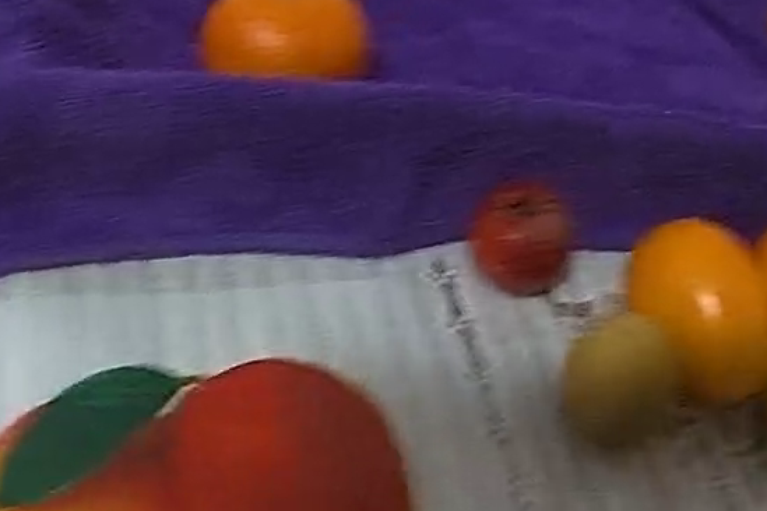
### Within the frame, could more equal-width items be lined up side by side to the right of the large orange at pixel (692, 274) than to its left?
no

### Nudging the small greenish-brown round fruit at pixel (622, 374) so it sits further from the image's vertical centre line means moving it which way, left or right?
right

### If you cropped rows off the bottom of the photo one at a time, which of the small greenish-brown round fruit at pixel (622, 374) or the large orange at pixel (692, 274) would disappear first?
the small greenish-brown round fruit

